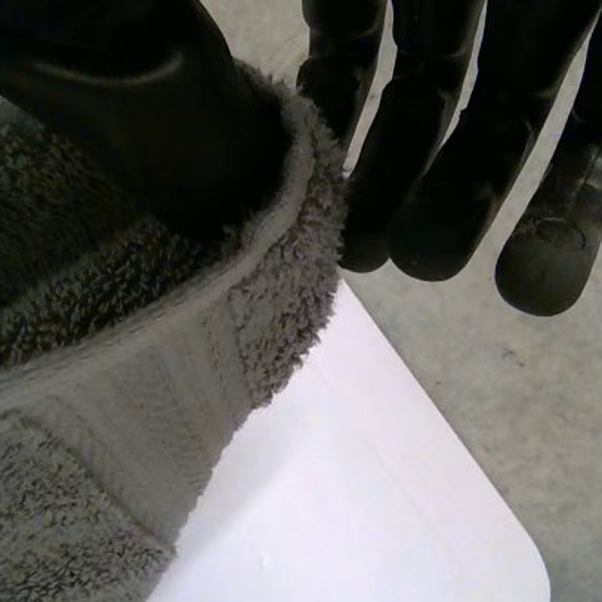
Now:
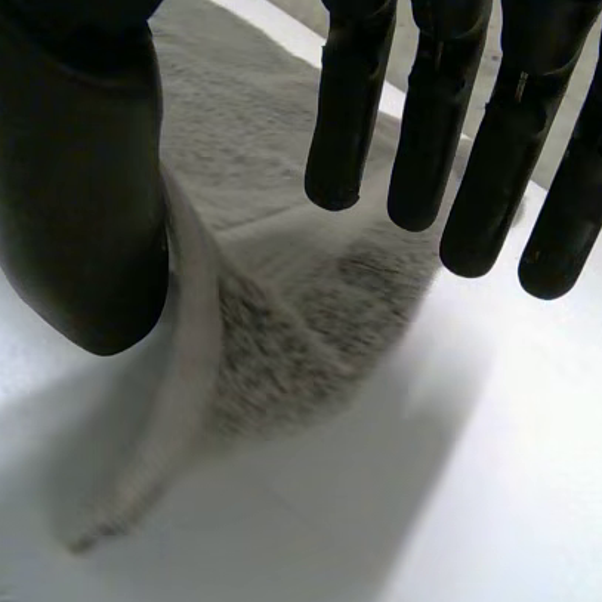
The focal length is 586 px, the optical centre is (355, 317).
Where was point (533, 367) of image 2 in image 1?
[235, 591]
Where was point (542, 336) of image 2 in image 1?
[267, 552]
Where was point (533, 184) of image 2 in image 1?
[382, 338]
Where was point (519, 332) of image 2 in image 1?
[245, 549]
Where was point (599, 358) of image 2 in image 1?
[314, 575]
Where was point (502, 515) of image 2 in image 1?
out of view
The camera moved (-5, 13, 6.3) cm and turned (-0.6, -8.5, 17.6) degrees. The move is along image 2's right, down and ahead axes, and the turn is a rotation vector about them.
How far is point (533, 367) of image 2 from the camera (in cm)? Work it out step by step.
In image 1: (235, 591)
Lens distortion: small
With the camera's turn undone = (235, 591) rotated by (0.6, 8.5, -17.6) degrees = (408, 591)
Disparity in y = 591 - 367 = 224 px
Pixels from centre = 591 - 317 = 274 px
Depth = (focal length * move down - pixels from centre * move ahead) / disparity = (586 * 13 - 274 * 6.3) / 224 = (7618 - 1726.2) / 224 = 5891.8 / 224 = 26.3 cm
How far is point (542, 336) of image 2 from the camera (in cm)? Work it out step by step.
In image 1: (267, 552)
Lens distortion: small
With the camera's turn undone = (267, 552) rotated by (0.6, 8.5, -17.6) degrees = (427, 547)
Disparity in y = 547 - 336 = 211 px
Pixels from centre = 547 - 317 = 230 px
Depth = (focal length * move down - pixels from centre * move ahead) / disparity = (586 * 13 - 230 * 6.3) / 211 = (7618 - 1449) / 211 = 6169 / 211 = 29.2 cm
